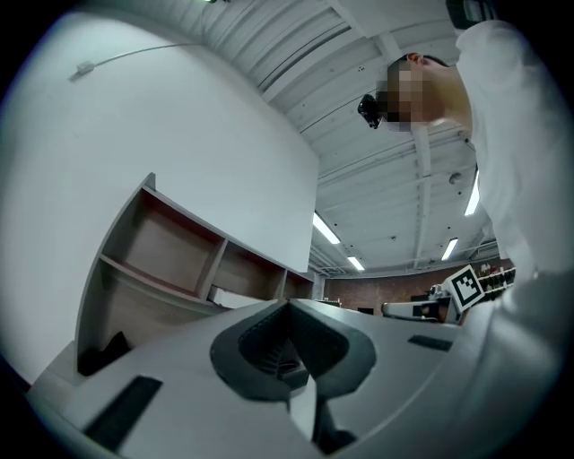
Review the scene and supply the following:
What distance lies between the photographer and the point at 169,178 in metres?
0.396

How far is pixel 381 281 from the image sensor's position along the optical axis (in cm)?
367.3

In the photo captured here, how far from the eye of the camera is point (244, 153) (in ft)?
2.296

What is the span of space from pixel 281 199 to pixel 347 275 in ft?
13.765

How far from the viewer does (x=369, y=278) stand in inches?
154.20

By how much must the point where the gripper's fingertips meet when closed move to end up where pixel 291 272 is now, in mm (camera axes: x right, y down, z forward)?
(17, 161, 539)

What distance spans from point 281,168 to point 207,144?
52.5cm

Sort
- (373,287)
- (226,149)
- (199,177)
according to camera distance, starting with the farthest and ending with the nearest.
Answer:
(373,287) → (226,149) → (199,177)

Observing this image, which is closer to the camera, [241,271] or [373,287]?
[241,271]

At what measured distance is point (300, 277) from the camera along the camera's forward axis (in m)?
0.714

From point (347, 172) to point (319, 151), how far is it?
47.6 centimetres

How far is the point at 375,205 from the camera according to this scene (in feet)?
6.478

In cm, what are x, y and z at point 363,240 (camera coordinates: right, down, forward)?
(173.2, 25.2, 281.3)

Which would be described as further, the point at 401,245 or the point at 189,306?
the point at 401,245

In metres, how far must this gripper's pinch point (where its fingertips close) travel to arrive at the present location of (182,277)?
0.454

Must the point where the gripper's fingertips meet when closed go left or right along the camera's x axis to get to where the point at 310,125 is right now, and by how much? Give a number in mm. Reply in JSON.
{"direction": "right", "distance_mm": 256}

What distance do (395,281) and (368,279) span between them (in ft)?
2.965

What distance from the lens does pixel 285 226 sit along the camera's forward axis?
0.828 meters

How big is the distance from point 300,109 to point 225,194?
132.2cm

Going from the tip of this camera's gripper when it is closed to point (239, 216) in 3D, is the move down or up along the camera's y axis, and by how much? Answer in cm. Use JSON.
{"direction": "up", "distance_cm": 11.3}

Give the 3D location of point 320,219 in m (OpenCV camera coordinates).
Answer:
(0.517, -0.160, 2.035)

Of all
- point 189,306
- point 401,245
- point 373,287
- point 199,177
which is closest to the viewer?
point 189,306

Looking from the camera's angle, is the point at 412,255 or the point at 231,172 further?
the point at 412,255

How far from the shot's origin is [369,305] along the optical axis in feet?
11.268

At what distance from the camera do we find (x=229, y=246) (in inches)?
18.13

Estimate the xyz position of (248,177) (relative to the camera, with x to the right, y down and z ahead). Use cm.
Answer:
(-20.5, -28.0, 69.1)

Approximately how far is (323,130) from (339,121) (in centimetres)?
20.3
